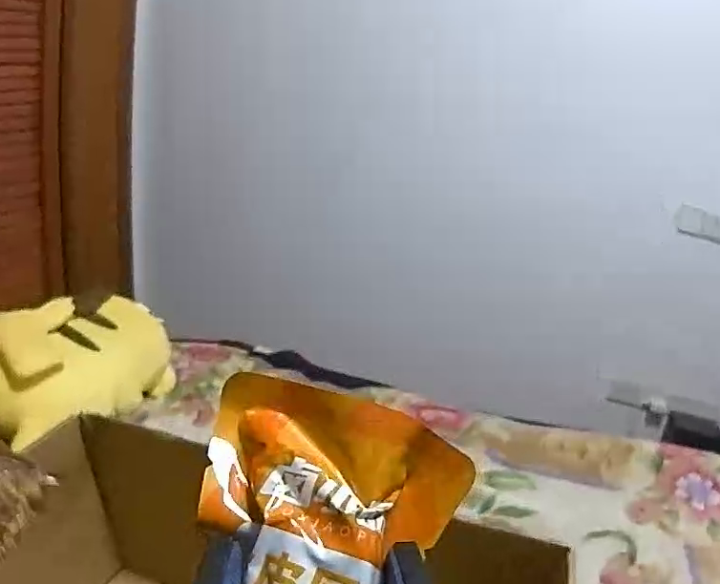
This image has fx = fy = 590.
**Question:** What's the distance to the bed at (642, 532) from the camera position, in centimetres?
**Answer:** About 85.7 cm

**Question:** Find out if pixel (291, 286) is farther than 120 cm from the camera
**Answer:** Yes

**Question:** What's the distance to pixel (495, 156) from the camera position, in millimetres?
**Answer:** About 1760 mm

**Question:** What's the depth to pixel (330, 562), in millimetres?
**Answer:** About 104 mm

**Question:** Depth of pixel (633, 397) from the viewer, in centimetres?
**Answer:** About 183.5 cm

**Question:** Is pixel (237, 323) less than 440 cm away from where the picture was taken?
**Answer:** Yes

